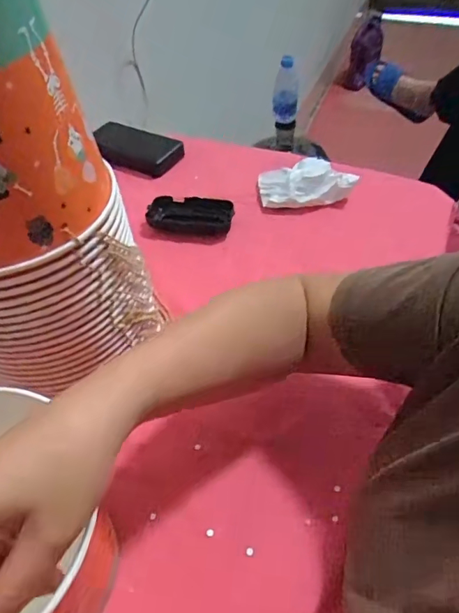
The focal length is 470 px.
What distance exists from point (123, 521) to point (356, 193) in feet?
1.550

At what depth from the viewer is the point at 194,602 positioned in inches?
13.54

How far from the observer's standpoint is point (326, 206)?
630 mm

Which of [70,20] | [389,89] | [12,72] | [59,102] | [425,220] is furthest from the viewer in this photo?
[389,89]

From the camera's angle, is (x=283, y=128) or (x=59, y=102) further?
(x=283, y=128)

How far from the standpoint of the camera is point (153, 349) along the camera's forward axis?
28.4 centimetres

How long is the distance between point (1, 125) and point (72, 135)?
0.048m

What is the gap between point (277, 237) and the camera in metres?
0.658

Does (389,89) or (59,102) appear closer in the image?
(59,102)

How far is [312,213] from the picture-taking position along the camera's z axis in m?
0.632

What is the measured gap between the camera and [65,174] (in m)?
0.287

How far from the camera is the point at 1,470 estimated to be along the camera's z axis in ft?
0.700

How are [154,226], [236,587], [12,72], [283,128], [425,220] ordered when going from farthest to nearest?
[283,128] → [425,220] → [154,226] → [236,587] → [12,72]

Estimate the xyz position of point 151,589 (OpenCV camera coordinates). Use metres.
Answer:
(-0.057, 0.208, 0.346)

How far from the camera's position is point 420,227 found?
0.688m

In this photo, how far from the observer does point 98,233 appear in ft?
1.050

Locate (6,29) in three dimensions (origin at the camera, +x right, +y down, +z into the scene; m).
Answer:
(-0.112, -0.139, 0.236)

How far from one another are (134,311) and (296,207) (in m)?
0.316

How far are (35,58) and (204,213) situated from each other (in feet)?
1.212

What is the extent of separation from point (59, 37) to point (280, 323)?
330mm

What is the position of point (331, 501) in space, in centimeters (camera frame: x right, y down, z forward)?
(8.3, 15.8, 38.0)

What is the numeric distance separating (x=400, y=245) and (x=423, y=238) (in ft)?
0.112

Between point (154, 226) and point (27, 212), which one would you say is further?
point (154, 226)
